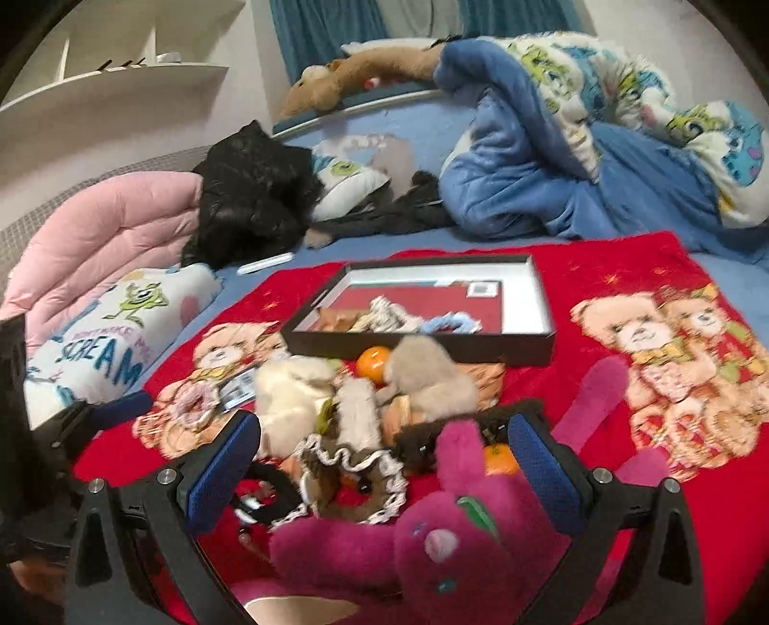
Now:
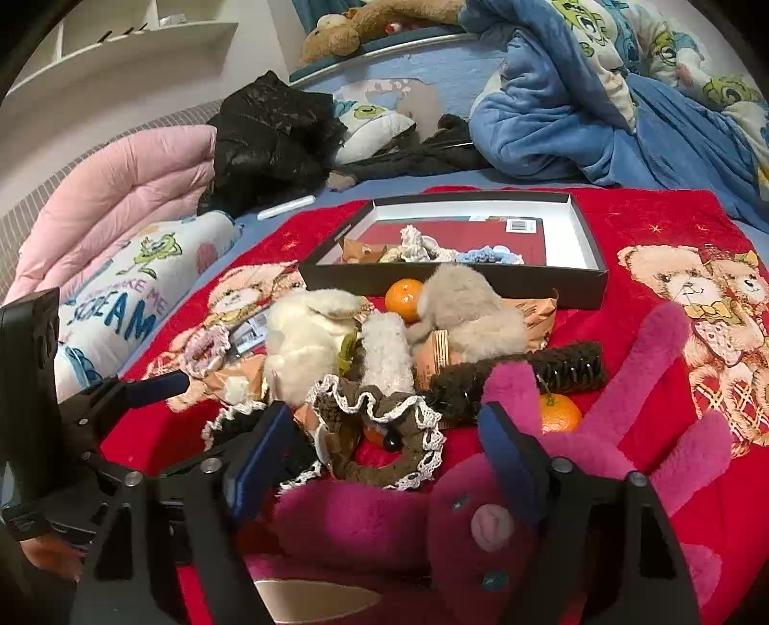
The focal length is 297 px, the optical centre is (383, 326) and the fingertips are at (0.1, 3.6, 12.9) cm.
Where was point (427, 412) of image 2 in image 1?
[390, 462]
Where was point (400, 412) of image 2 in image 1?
[368, 463]
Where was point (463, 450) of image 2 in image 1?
[422, 491]
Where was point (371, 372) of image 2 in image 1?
[346, 432]
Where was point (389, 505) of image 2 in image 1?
[362, 535]
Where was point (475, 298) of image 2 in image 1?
[433, 367]
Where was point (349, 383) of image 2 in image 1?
[329, 441]
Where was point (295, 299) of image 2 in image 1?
[279, 365]
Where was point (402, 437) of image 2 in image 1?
[372, 482]
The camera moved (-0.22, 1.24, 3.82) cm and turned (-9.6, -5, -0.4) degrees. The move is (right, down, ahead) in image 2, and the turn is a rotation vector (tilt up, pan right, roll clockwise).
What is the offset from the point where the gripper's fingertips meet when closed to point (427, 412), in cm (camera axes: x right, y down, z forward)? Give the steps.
In image 1: (390, 462)
Lens distortion: too large to triangulate
Depth ≈ 12.3 cm
Right of the camera ≈ 1.9 cm
Down from the camera ≈ 3.7 cm
From the fingertips = (right, down, depth) - fingertips = (1.9, 3.7, 12.3) - (0.1, 3.6, 12.9) = (1.8, 0.1, -0.6) cm
Is that point where the fingertips would close? yes
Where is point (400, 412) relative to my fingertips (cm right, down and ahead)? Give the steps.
In image 1: (368, 463)
Lens distortion: small
Corrected for the turn = (368, 463) rotated by (9.6, 5, 0.4) degrees = (393, 406)
Disparity in x = 393 - 400 = -7 px, too small to triangulate
Depth ≈ 12.0 cm
Right of the camera = (x - centre x) × depth / focal length = (400 - 383) × 12.0 / 297 = 0.7 cm
Down from the camera = (y - centre y) × depth / focal length = (412 - 326) × 12.0 / 297 = 3.5 cm
From the fingertips = (right, down, depth) - fingertips = (0.7, 3.5, 12.0) - (0.1, 3.6, 12.9) = (0.6, -0.1, -0.9) cm
Is that point where the fingertips would close? yes
